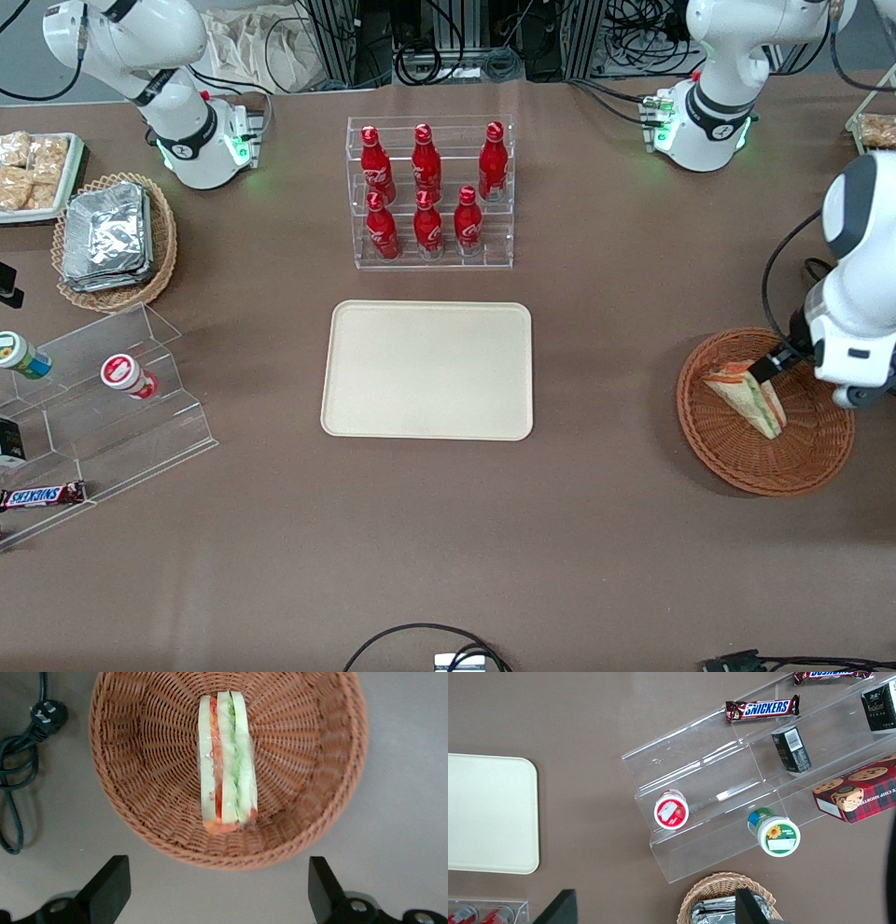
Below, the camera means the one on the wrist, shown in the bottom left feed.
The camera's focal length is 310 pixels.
Would a 40 cm advance of the TCP along its approach vector fall short of the reddish-brown wicker basket at <147, 680>? (Y/N) -> N
Sideways adjustment for the reddish-brown wicker basket at <147, 680> in centimetres? -> Left 9.9 cm
In the eye-in-hand camera, how far vertically is the reddish-brown wicker basket at <147, 680> from the gripper's approach line in centimetres? -> Up 11.5 cm
